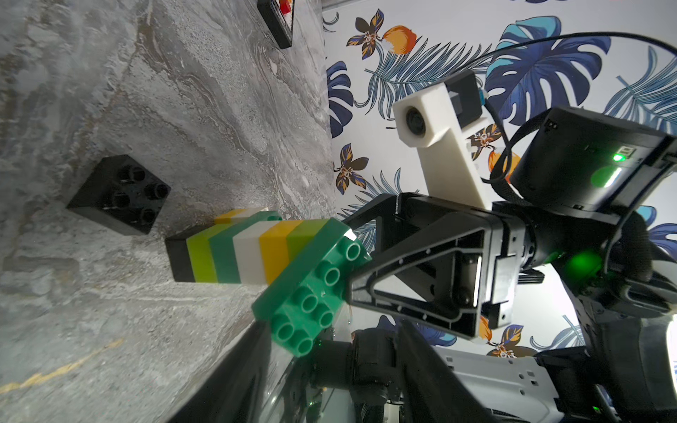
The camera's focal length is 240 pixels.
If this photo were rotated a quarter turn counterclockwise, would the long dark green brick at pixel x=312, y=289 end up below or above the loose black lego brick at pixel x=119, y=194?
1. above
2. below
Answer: 1
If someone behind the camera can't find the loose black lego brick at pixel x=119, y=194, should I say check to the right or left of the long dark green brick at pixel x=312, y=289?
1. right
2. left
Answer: 2
